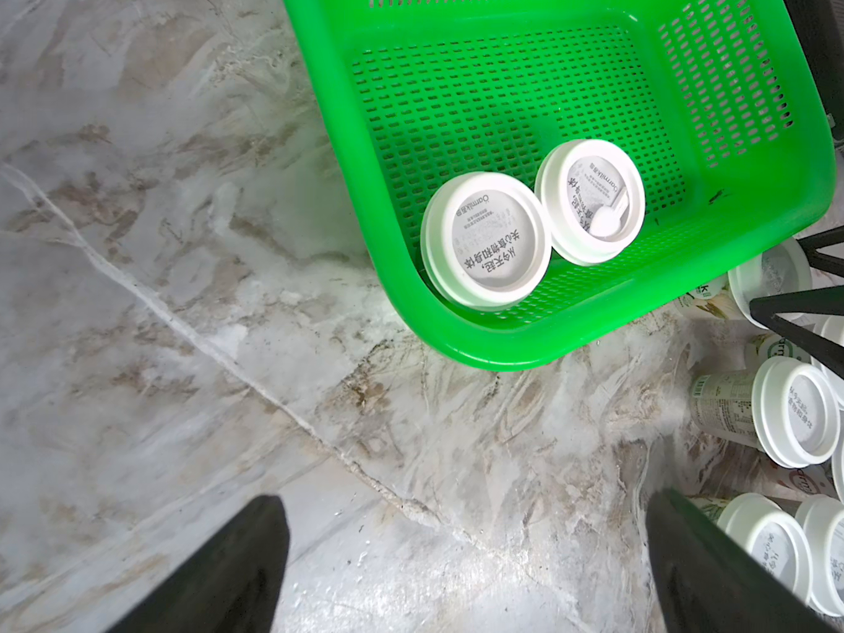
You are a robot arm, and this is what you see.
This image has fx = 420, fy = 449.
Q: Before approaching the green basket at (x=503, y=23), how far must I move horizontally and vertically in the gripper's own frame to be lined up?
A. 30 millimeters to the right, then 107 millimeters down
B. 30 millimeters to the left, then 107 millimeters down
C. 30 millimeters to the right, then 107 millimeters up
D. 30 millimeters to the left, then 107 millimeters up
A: C.
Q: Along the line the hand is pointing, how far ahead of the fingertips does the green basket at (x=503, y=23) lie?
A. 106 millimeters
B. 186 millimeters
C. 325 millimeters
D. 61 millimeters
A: C.
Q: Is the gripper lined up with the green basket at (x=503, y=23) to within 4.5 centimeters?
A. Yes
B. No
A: B.
